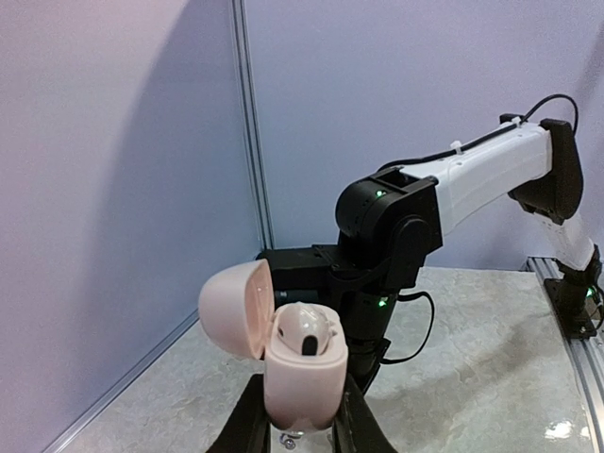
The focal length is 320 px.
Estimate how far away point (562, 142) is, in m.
0.255
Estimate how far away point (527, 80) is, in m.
0.548
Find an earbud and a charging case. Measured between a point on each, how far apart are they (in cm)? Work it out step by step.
Earbud: at (303, 329), depth ~ 7.2 cm
Charging case: at (238, 315), depth ~ 7.1 cm
Gap in the image plane ~ 1.5 cm
Depth gap = 7.2 - 7.1 = 0.1 cm
Total distance = sqrt(gap in the image plane**2 + depth gap**2) = sqrt(1.5**2 + 0.1**2) = 1.5 cm
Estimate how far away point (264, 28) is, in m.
0.735
